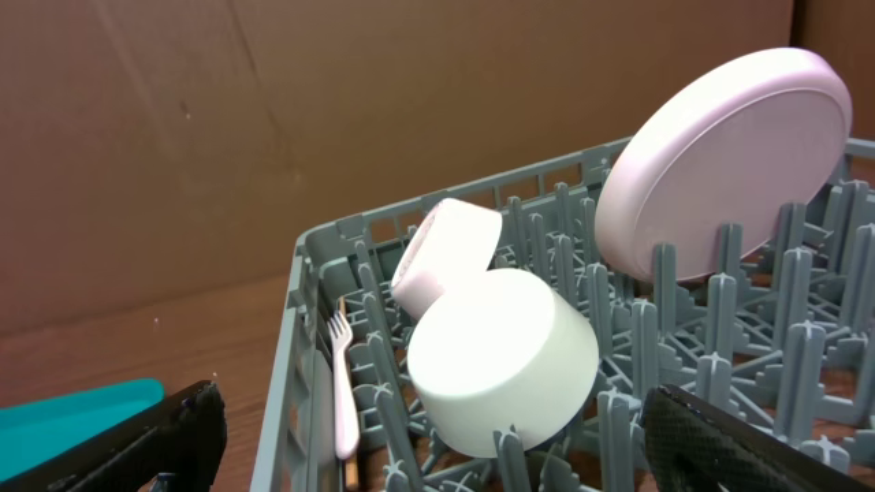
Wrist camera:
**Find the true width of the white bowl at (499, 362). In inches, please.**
about 4.3 inches

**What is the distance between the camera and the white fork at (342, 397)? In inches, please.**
about 12.7 inches

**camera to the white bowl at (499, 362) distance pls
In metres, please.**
about 0.235 metres

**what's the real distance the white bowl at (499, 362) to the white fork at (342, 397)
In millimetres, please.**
about 141 millimetres

